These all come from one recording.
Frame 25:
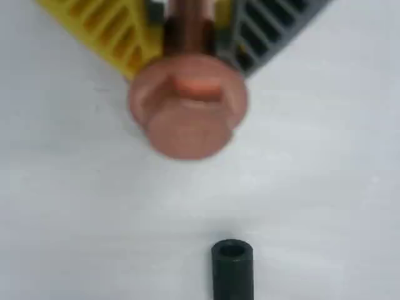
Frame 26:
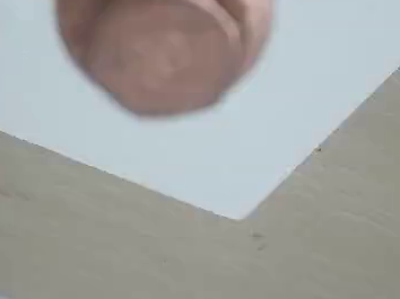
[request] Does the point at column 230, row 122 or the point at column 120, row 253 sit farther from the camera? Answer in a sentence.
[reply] Between the point at column 230, row 122 and the point at column 120, row 253, the object deeper in the scene is the point at column 120, row 253.
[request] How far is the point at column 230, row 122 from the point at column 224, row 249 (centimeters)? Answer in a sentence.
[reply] Between the point at column 230, row 122 and the point at column 224, row 249, the distance is 8.0 cm.
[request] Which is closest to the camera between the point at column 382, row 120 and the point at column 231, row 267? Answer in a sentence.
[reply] Between the point at column 382, row 120 and the point at column 231, row 267, the one more in the foreground is the point at column 382, row 120.
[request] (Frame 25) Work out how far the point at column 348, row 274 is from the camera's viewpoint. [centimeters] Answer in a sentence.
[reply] The z-distance from the camera to the point at column 348, row 274 is 19.0 cm.
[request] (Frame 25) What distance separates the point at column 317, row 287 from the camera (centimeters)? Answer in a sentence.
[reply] In camera coordinates, the point at column 317, row 287 has a depth of 19.0 cm.
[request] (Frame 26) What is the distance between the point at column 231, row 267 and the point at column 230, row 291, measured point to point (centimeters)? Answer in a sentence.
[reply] The distance separating the point at column 231, row 267 and the point at column 230, row 291 is roughly 2.0 cm.
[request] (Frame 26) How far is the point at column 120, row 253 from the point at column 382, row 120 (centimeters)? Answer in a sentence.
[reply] In the real scene, the point at column 120, row 253 and the point at column 382, row 120 are separated by 14.1 cm, point to point.
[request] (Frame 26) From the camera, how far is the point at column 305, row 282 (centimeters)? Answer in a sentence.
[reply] The scene depth at the point at column 305, row 282 is 26.2 cm.
